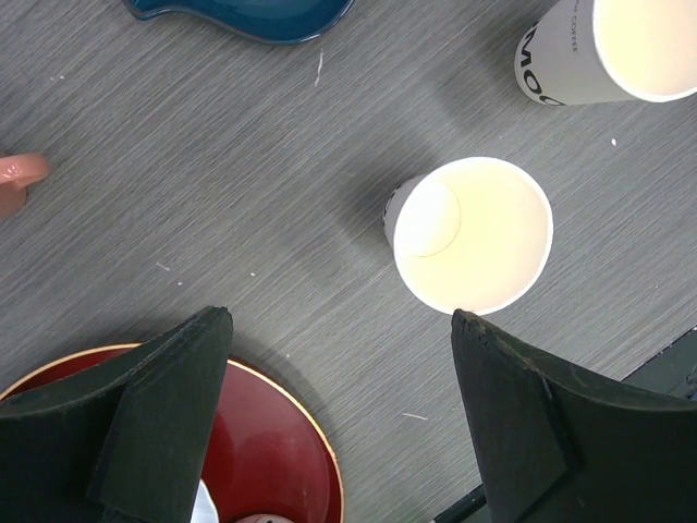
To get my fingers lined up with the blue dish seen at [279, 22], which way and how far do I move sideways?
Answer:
Left: 4.1 cm.
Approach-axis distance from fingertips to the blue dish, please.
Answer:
21.8 cm.
